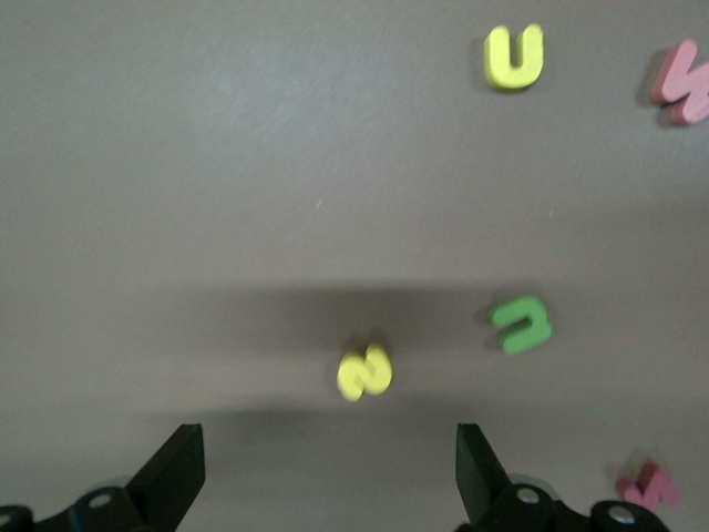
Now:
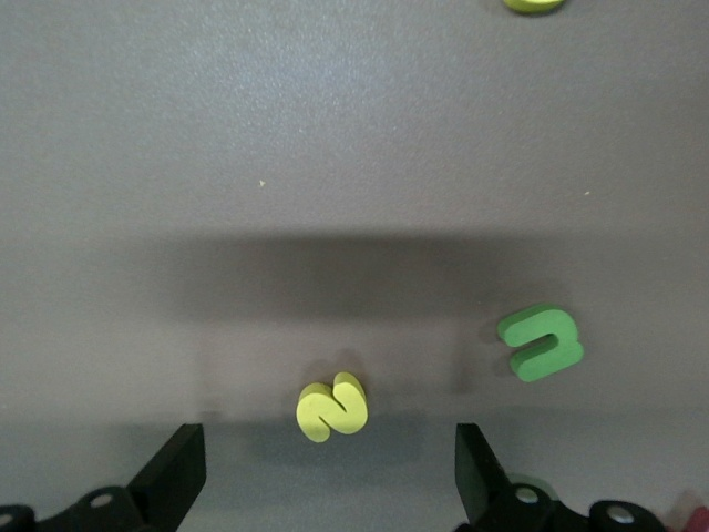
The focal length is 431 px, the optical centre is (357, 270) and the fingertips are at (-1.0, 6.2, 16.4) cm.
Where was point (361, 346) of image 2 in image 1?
[387, 324]
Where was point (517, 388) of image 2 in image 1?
[503, 361]
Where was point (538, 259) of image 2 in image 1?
[516, 265]
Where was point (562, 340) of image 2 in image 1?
[535, 322]
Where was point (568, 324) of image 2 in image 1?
[540, 308]
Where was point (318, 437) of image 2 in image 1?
[352, 397]
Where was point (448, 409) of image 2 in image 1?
[452, 378]
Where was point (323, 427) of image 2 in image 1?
[357, 389]
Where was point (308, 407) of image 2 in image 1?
[346, 373]
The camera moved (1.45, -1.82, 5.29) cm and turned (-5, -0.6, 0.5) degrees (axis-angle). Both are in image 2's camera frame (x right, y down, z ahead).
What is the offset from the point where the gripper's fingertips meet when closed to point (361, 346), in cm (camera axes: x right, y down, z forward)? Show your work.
In image 1: (387, 324)
Lens distortion: small
Without the rotation = (387, 324) rotated by (5, 0.6, -0.5) degrees = (392, 286)
Parallax in y = 286 - 346 = -60 px
Pixels from centre = 286 - 270 = 16 px
Depth = (focal length · move down - pixels from centre · move ahead) / parallax = (431 · (-1.82) - 16 · 5.29) / (-60) = (-784.42 - 84.64) / (-60) = -869.06 / (-60) = 14.5 cm
Right of the camera = (x - centre x) · depth / focal length = (361 - 357) · 14.5 / 431 = 0.1 cm
Down from the camera = (y - centre y) · depth / focal length = (346 - 270) · 14.5 / 431 = 2.6 cm
Offset = (right, down, depth) - fingertips = (0.1, 2.6, 14.5) - (-1.0, 6.2, 16.4) = (1.1, -3.6, -1.9) cm
Is that point where the fingertips would close? no
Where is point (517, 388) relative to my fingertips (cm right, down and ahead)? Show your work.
In image 1: (503, 361)
Lens distortion: small
Without the rotation = (503, 361) rotated by (5, 0.6, -0.5) degrees = (507, 321)
Parallax in y = 321 - 388 = -67 px
Pixels from centre = 321 - 270 = 51 px
Depth = (focal length · move down - pixels from centre · move ahead) / parallax = (431 · (-1.82) - 51 · 5.29) / (-67) = (-784.42 - 269.79) / (-67) = -1054.21 / (-67) = 15.7 cm
Right of the camera = (x - centre x) · depth / focal length = (517 - 357) · 15.7 / 431 = 5.8 cm
Down from the camera = (y - centre y) · depth / focal length = (388 - 270) · 15.7 / 431 = 4.3 cm
Offset = (right, down, depth) - fingertips = (5.8, 4.3, 15.7) - (-1.0, 6.2, 16.4) = (6.8, -1.9, -0.7) cm
Is that point where the fingertips would close? no
